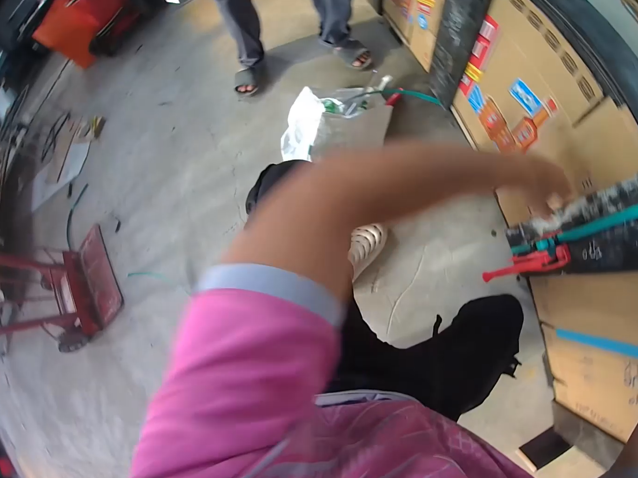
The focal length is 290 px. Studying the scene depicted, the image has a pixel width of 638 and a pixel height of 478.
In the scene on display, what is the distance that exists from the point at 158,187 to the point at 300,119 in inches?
24.24

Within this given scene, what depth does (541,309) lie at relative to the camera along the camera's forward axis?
23.22 inches

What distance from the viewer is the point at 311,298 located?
0.166 m

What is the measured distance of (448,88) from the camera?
2.297 ft

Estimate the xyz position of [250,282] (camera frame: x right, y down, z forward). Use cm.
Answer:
(-4.2, 2.6, 17.1)

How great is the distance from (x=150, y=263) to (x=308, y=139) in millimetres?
710

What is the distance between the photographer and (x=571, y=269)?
43.0cm

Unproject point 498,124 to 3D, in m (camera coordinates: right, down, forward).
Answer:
(0.427, -0.291, 0.557)

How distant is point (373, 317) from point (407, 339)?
0.409 ft

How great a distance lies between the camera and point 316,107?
0.816 meters

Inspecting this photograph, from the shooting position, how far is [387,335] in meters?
0.763

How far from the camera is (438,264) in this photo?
0.756 meters

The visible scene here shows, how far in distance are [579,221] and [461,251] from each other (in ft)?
1.301

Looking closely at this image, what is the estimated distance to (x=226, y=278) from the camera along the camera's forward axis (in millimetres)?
179

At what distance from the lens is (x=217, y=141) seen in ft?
3.152

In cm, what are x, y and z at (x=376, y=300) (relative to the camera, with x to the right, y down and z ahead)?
(15.9, 17.1, 77.2)
